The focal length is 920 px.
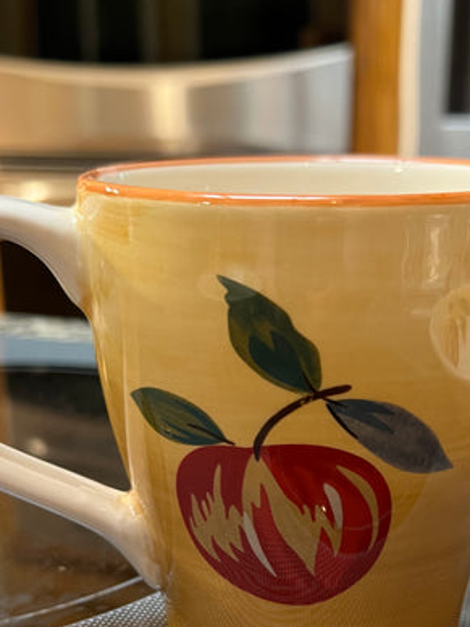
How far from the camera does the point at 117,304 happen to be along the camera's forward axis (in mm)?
270

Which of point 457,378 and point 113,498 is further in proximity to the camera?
point 113,498

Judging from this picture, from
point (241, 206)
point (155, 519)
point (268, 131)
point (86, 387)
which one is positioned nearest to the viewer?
point (241, 206)

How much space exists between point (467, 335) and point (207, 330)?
71 mm

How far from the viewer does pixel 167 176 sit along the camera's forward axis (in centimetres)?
36

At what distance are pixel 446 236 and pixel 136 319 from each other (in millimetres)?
89

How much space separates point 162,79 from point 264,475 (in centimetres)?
110

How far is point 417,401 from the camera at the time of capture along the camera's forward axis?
249 millimetres

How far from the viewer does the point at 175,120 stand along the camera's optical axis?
130 centimetres

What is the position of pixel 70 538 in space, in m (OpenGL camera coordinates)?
(-0.07, -0.09, -0.37)

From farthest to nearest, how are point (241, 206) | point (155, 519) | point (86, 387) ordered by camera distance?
point (86, 387) → point (155, 519) → point (241, 206)

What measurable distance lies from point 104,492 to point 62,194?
110 cm

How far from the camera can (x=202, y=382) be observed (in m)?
0.25

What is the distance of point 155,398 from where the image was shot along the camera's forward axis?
0.26m

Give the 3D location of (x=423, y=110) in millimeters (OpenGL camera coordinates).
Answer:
(229, 243, -1137)

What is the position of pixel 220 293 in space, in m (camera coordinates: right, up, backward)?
(0.00, 0.01, -0.25)

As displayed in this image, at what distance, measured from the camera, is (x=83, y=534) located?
376 millimetres

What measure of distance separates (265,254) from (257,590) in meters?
0.10

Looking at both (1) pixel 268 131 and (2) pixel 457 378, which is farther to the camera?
(1) pixel 268 131

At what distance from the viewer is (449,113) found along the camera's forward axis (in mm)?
1144

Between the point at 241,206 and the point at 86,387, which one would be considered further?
the point at 86,387

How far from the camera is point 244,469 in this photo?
26cm

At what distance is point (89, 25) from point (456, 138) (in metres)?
0.53
